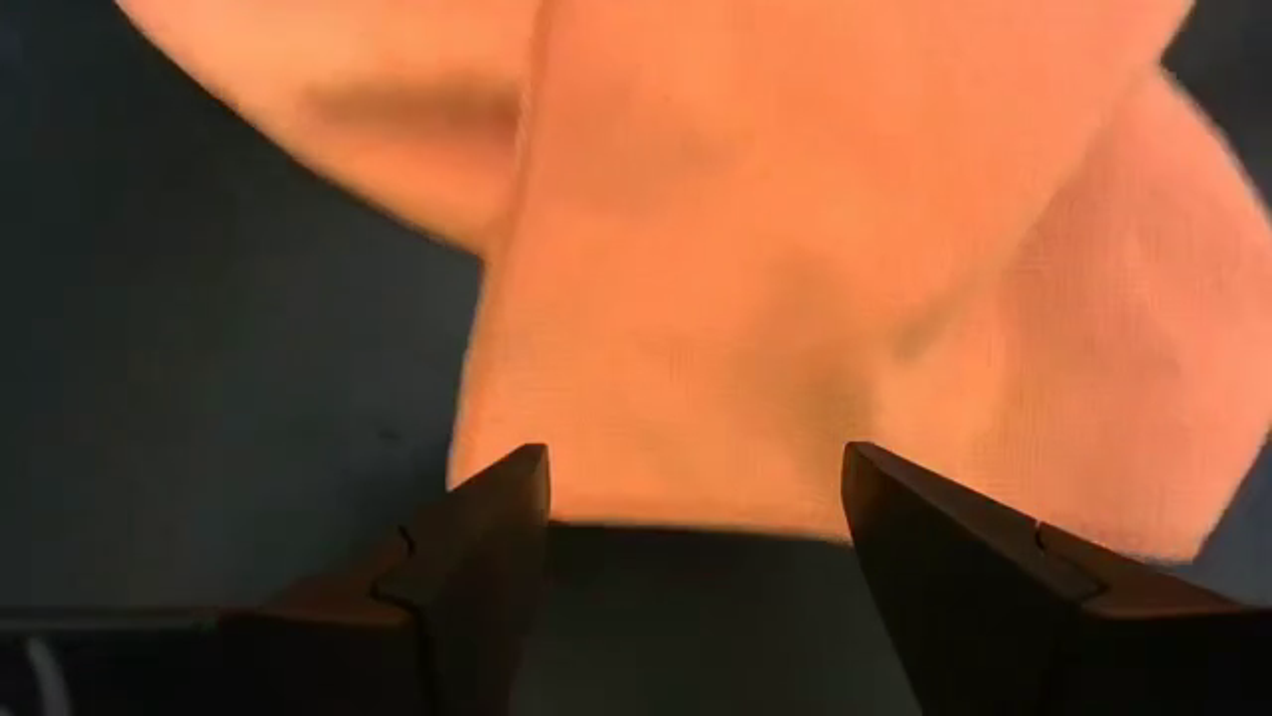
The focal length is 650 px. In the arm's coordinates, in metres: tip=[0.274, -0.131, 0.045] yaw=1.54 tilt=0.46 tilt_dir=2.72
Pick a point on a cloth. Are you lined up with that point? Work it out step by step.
Cloth: pixel (797, 299)
Where the gripper would land: (645, 455)
Gap right in the image ≈ 0.038 m
Gap up in the image ≈ 0.038 m
Image right, in the arm's axes = (cos(yaw), sin(yaw)) = (cos(1.54), sin(1.54)) = (0.031, 1.000)
Image up, in the arm's axes = (-sin(yaw), cos(yaw)) = (-1.000, 0.031)
Move = gap right · image right + gap up · image up = 0.038 · (0.031, 1.000) + 0.038 · (-1.000, 0.031) = (-0.037, 0.039) m
Target = tip + move = (0.274, -0.131) + (-0.037, 0.039) = (0.237, -0.092) m
Length of the move = √((-0.037)² + 0.039²) = 0.054 m
Lined up (within 0.02 m)? 0.054 ≥ 0.02, so no
